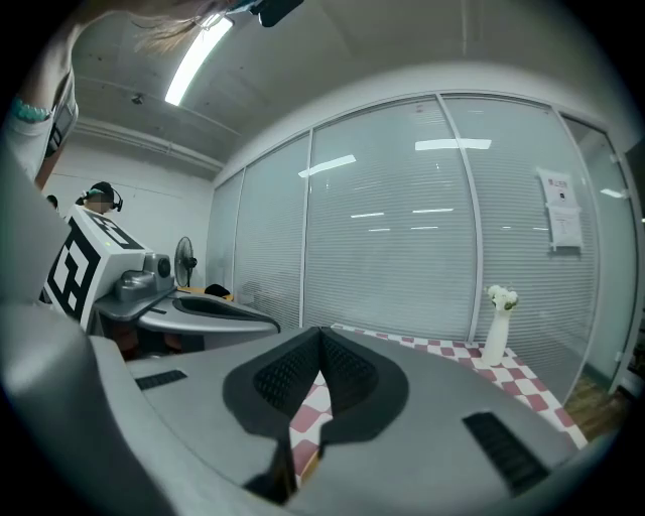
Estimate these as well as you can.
Question: How far does the spot at column 326, row 229 sit from the spot at column 257, row 163? Measure in feet. Just the number.
Answer: 4.4

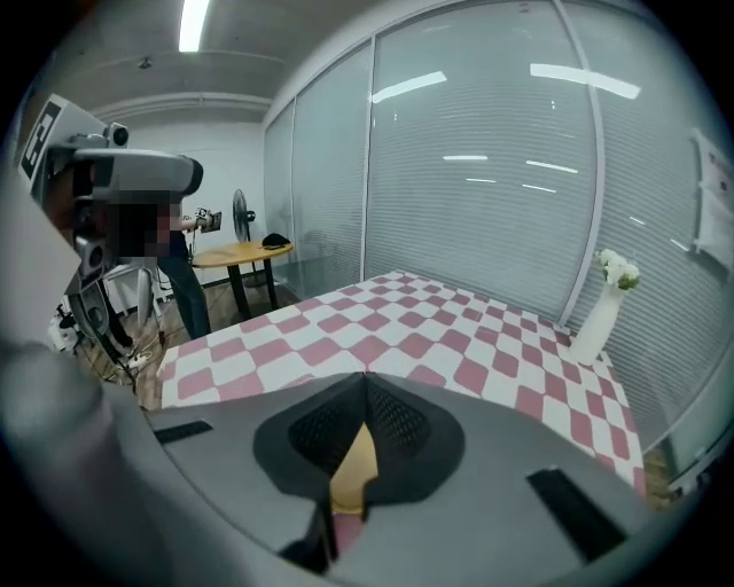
Question: How far does the spot at column 262, row 174 sit from the spot at column 312, row 245? Measure in feet. Just the number.
Answer: 5.9

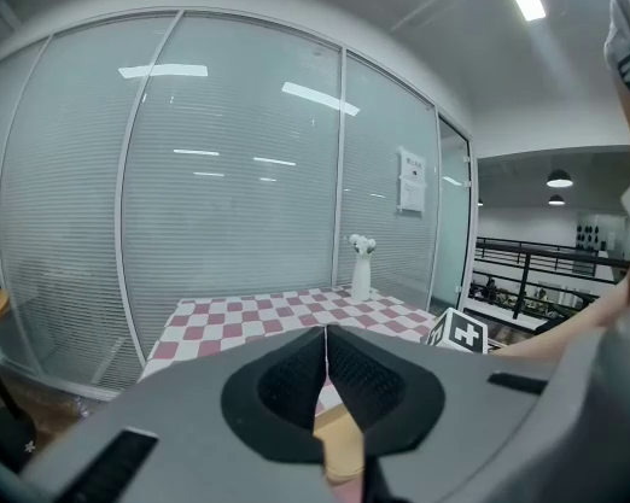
Question: How far does the spot at column 181, row 192 sit from the spot at column 170, row 352? Measure in feet. Just the number.
Answer: 2.1

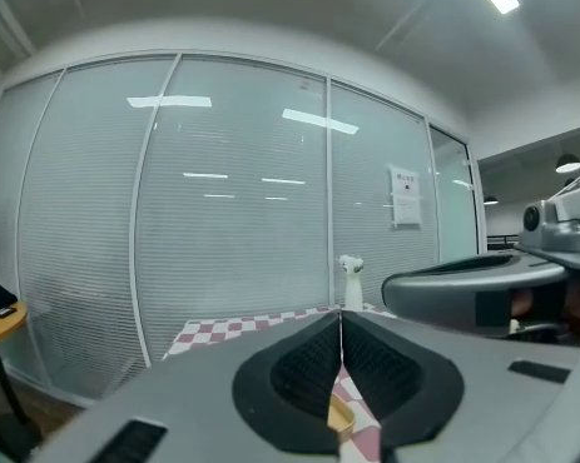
Question: How far does the spot at column 455, row 148 sit from the spot at column 315, row 125? Measure in feet. Just the number.
Answer: 5.9

